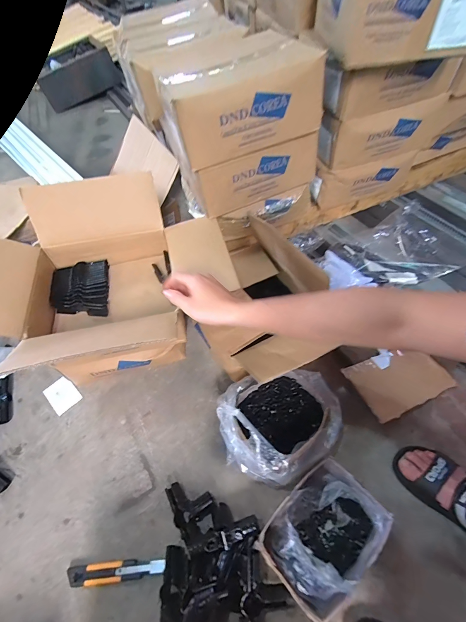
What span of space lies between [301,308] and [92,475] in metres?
0.609

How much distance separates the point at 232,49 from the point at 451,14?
413mm

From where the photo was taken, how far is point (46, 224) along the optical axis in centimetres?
70.3

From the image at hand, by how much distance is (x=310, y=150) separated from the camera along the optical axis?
716 millimetres

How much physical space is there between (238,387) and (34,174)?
1.089 metres

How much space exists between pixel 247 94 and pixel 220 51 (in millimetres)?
218

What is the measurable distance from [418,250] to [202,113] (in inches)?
25.02

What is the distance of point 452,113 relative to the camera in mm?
837

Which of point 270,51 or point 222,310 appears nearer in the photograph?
point 222,310

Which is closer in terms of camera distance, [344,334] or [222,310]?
[344,334]

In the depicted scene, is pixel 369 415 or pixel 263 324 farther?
pixel 369 415

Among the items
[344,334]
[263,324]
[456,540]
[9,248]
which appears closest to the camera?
[344,334]

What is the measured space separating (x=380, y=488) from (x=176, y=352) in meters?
0.560

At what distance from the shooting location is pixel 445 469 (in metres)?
0.584

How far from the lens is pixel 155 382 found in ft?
2.589

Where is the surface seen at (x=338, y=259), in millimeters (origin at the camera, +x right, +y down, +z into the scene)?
(292, -144, 812)

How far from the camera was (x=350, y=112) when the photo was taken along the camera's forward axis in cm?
70.8

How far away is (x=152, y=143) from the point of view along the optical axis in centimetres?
100.1

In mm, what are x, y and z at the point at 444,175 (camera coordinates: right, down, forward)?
(803, -513, 1110)

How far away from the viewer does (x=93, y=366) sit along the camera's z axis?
706 millimetres

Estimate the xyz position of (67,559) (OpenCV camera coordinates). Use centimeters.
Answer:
(-32.7, 49.0, 57.6)

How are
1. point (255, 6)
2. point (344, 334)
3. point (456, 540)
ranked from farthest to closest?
point (255, 6) → point (456, 540) → point (344, 334)

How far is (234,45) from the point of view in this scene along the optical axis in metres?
0.656
